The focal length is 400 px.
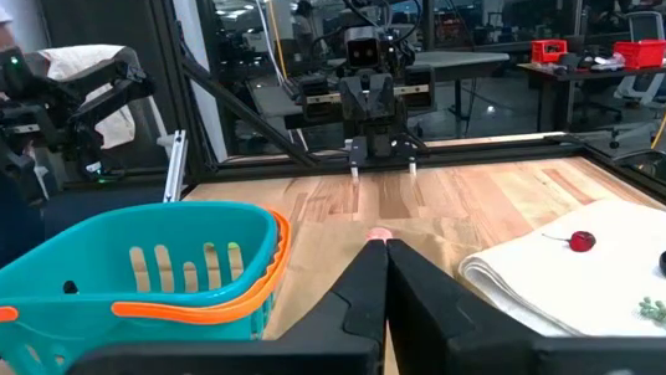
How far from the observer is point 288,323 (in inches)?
14.88

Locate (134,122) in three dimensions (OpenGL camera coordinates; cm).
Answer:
(-88.4, 29.2, -183.4)

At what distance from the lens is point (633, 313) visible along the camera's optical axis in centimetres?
30.9

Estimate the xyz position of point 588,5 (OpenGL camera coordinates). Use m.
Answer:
(1.936, 1.381, -2.967)

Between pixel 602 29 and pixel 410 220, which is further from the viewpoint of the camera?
pixel 602 29

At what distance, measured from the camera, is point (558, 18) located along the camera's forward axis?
2981 mm

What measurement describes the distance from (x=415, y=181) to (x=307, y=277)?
1.031ft

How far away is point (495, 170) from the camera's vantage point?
70.1cm

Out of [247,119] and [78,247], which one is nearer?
[78,247]

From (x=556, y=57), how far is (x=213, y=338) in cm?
268.0

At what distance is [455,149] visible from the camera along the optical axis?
792 millimetres

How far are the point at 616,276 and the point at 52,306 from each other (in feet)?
1.468

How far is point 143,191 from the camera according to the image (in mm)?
807

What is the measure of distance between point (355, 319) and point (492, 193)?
0.596 meters

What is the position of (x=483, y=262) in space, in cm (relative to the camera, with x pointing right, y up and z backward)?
(14.5, -7.2, -38.3)

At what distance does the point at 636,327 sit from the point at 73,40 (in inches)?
125.47

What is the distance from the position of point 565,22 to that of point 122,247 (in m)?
3.393

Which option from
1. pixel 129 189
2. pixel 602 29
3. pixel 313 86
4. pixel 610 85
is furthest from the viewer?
pixel 602 29

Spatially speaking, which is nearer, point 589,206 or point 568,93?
point 589,206

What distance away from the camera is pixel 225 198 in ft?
2.339

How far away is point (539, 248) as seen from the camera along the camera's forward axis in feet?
1.354

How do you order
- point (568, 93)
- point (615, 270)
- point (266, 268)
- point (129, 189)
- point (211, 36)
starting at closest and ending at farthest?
1. point (266, 268)
2. point (615, 270)
3. point (129, 189)
4. point (568, 93)
5. point (211, 36)

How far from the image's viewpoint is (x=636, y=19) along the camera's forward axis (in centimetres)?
246.8
